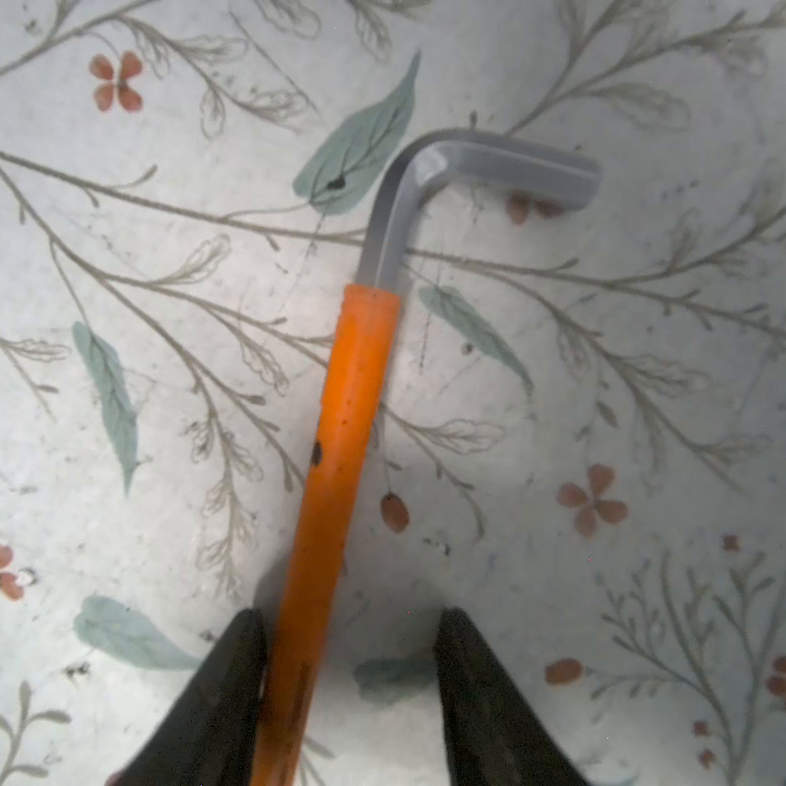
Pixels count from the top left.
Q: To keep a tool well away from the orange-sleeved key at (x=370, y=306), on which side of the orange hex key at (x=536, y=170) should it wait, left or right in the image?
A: Right
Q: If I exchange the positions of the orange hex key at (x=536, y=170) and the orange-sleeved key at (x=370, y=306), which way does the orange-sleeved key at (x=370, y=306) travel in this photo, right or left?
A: Right
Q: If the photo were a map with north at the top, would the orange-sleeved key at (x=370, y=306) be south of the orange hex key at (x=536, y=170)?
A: Yes
